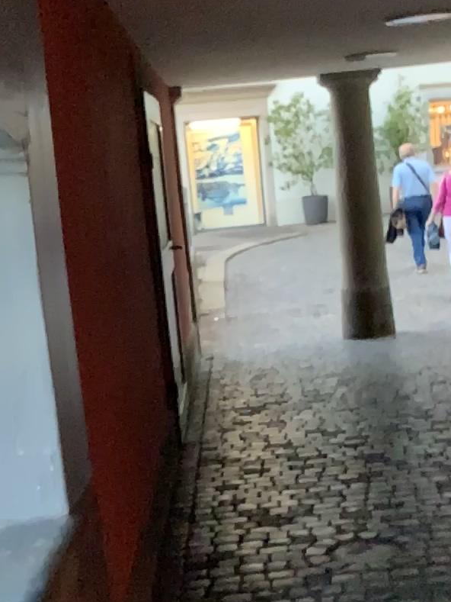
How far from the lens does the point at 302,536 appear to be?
4602 mm

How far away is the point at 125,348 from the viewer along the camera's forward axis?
13.0 feet

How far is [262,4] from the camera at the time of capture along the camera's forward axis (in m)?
4.40

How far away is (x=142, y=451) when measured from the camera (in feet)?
13.4

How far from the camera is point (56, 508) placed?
276cm

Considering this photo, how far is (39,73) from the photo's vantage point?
2838 mm

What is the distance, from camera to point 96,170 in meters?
3.80
